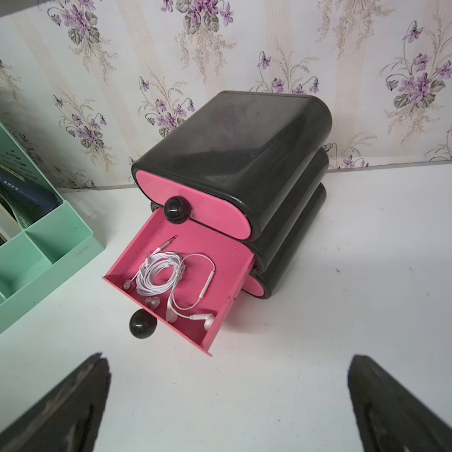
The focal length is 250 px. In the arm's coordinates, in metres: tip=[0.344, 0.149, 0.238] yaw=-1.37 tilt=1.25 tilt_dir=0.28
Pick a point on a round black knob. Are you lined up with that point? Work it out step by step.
Round black knob: at (142, 325)
Spot straight below the gripper: (274, 446)
Gap right in the image ~ -0.126 m
Gap up in the image ~ 0.091 m
Image right, in the arm's axes = (cos(yaw), sin(yaw)) = (cos(-1.37), sin(-1.37)) = (0.199, -0.980)
Image up, in the arm's axes = (-sin(yaw), cos(yaw)) = (0.980, 0.199)
Move = gap right * image right + gap up * image up = -0.126 * (0.199, -0.980) + 0.091 * (0.980, 0.199) = (0.064, 0.142) m
Target = tip + move = (0.344, 0.149) + (0.064, 0.142) = (0.408, 0.291) m
Distance to move = sqrt(0.064**2 + 0.142**2) = 0.156 m
Lined up (within 0.02 m)? 0.156 >= 0.02, so no
